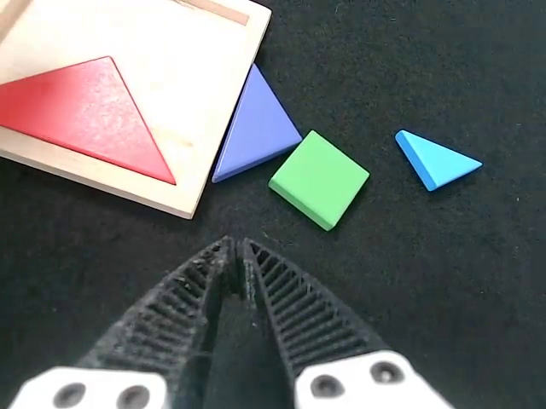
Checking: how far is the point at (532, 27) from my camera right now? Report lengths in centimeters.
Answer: 26.2 cm
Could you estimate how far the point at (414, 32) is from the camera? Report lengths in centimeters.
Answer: 23.5 cm
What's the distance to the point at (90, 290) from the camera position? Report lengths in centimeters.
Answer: 14.9 cm
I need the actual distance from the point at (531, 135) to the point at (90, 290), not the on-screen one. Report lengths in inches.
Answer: 9.7 in
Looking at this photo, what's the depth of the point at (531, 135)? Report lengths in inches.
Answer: 9.0 in
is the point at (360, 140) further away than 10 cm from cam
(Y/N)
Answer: Y
